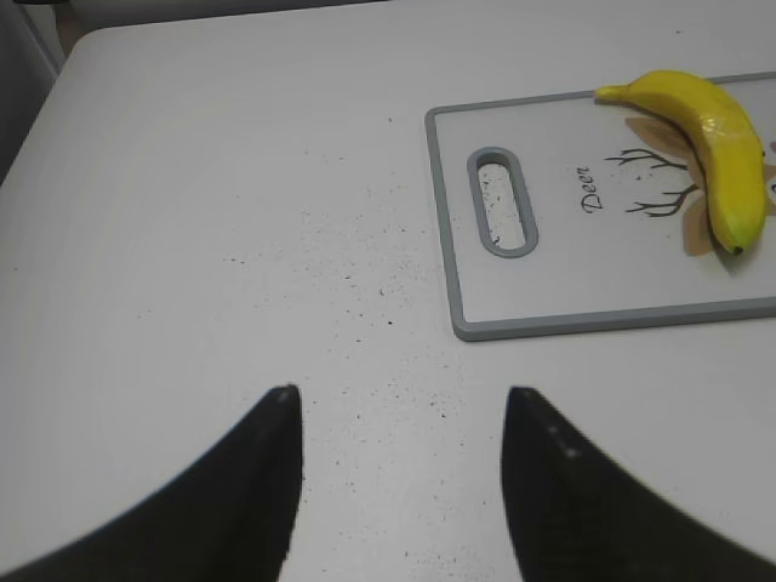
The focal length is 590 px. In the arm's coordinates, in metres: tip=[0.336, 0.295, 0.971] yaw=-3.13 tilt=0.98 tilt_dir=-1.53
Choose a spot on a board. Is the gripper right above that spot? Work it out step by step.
Board: pixel (571, 285)
Spot straight below the gripper: below the picture
Error right in the picture ≈ 0.106 m
Error up in the picture ≈ 0.176 m
Picture right, in the arm's axes = (cos(yaw), sin(yaw)) = (cos(-3.13), sin(-3.13)) = (-1.000, -0.012)
Picture up, in the arm's axes = (-sin(yaw), cos(yaw)) = (0.012, -1.000)
Move = error right · picture right + error up · picture up = 0.106 · (-1.000, -0.012) + 0.176 · (0.012, -1.000) = (-0.104, -0.177) m
New position = tip + move = (0.336, 0.295) + (-0.104, -0.177) = (0.232, 0.118) m
Distance to move = √((-0.104)² + (-0.177)²) = 0.205 m
Lined up (within 0.02 m)? 0.205 ≥ 0.02, so no
